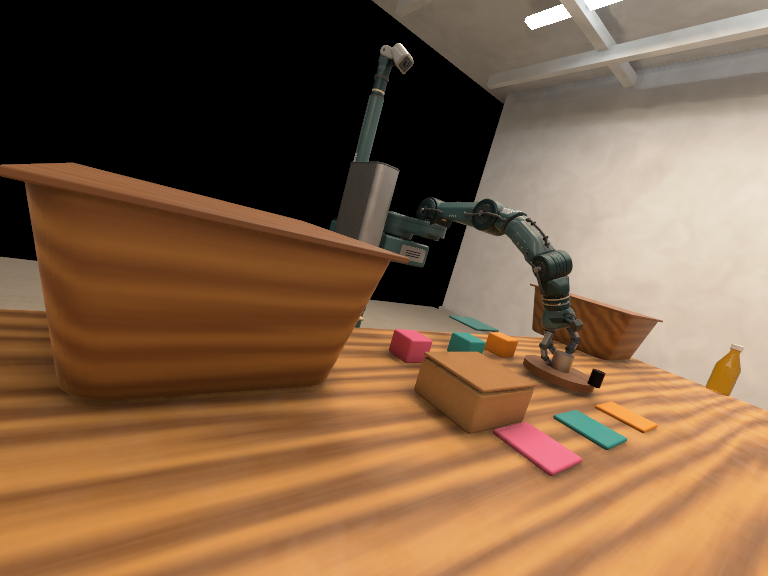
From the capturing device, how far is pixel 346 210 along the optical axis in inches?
45.15

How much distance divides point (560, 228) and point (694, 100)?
1.936 metres

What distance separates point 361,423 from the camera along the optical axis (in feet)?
1.393

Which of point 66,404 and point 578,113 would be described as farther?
point 578,113

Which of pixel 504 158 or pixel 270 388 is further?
pixel 504 158

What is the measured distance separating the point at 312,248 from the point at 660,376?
1410mm

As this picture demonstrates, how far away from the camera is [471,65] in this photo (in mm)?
5411

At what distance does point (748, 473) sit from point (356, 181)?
1.111m

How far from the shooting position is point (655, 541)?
0.358 meters

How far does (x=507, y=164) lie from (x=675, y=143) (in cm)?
224.8

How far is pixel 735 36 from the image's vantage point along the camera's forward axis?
120.38 inches

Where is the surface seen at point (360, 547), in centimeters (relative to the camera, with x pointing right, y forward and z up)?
(-1.8, 26.1, -19.6)

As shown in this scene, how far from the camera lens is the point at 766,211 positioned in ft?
11.201

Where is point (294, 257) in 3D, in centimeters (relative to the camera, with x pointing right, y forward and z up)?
(-9.6, 37.1, 3.3)

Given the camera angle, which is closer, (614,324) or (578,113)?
(614,324)

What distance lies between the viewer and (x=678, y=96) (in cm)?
407.7

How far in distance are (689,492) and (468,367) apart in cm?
33.8

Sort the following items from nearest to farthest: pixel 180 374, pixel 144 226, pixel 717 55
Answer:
pixel 144 226 < pixel 180 374 < pixel 717 55

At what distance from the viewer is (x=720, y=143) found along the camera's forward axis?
3.739 meters

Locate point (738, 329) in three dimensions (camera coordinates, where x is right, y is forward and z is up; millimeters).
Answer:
(3569, 3471, -418)

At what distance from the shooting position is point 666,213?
403.9 centimetres

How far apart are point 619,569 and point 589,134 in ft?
18.912

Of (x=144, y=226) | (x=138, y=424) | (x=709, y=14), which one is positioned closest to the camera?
(x=144, y=226)
